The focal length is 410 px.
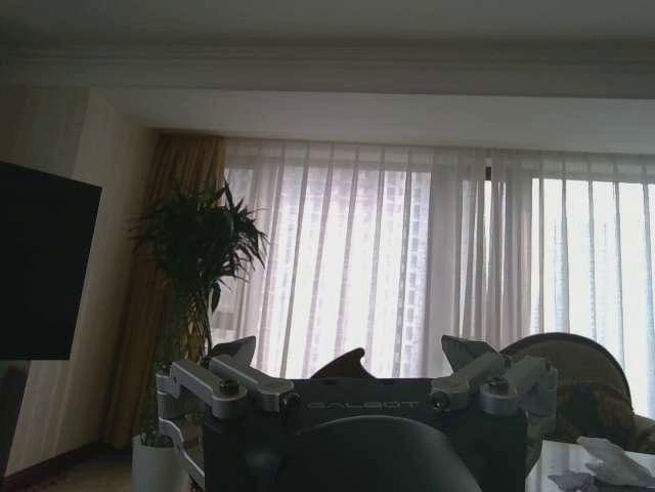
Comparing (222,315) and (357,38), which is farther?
(222,315)

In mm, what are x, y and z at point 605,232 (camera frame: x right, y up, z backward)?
(1898, 132, -2730)

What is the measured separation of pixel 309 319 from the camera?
2834 millimetres

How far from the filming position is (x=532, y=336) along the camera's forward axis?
2091 mm

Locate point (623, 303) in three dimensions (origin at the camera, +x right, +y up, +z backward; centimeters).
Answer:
(195.2, -34.6, -263.2)

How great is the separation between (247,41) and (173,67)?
1.497 feet

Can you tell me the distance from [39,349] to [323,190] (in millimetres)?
1962

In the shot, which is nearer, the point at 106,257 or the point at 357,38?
the point at 357,38

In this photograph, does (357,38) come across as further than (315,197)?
No

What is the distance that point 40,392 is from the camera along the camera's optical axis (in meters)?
2.206

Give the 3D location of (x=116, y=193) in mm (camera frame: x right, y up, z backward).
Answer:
(-1406, 386, -2660)

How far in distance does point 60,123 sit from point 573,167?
333.6 cm

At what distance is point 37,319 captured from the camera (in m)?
1.985

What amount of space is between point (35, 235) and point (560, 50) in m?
2.786

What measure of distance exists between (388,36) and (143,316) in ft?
7.662

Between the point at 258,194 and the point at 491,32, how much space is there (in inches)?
72.45

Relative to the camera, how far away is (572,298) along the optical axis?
105.48 inches

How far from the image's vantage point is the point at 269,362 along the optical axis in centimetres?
281.4

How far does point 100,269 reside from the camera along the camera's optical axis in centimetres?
258.3

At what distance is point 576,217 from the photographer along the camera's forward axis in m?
2.772

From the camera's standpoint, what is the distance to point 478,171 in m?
2.887
